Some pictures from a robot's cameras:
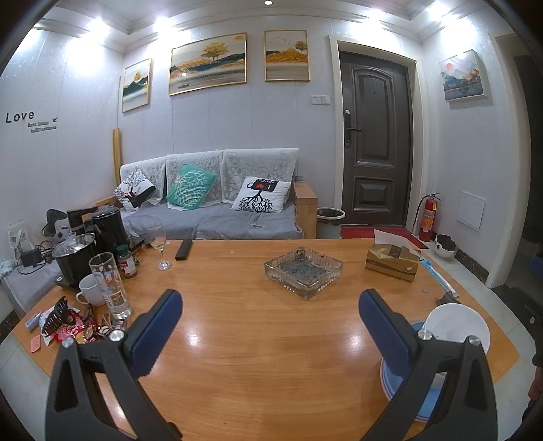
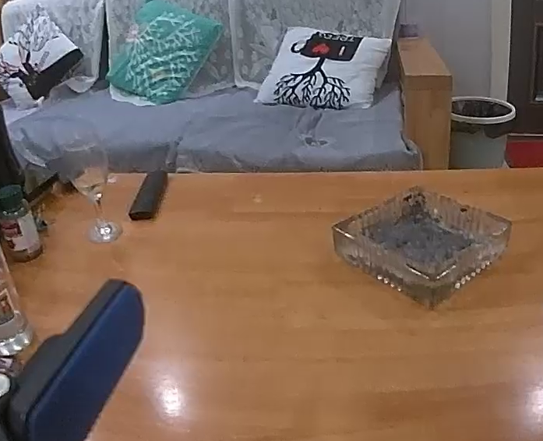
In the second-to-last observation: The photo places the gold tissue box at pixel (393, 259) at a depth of 0.49 m.
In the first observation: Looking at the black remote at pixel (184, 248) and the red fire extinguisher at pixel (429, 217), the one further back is the red fire extinguisher.
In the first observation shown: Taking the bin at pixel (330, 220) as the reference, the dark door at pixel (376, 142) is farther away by 0.37 m.
